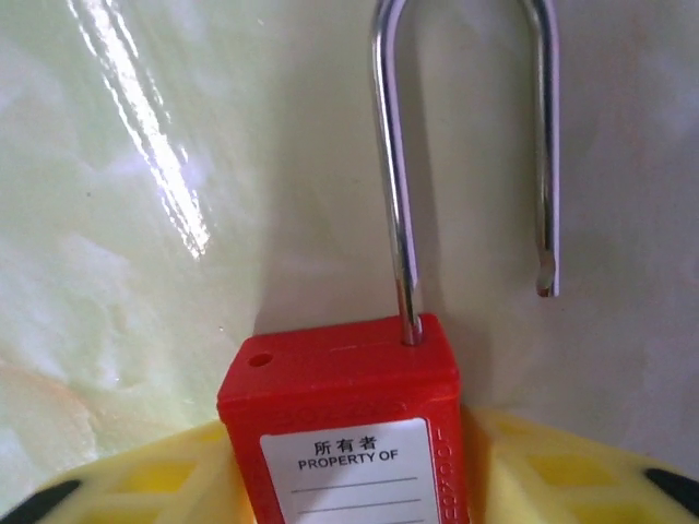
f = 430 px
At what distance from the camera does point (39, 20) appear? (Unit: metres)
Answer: 0.064m
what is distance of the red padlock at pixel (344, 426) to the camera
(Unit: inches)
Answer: 2.7in
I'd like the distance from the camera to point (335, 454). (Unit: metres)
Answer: 0.071m
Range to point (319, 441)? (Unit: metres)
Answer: 0.070m
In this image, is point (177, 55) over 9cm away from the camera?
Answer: no
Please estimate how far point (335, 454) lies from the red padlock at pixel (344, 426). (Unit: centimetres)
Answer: 0.6cm
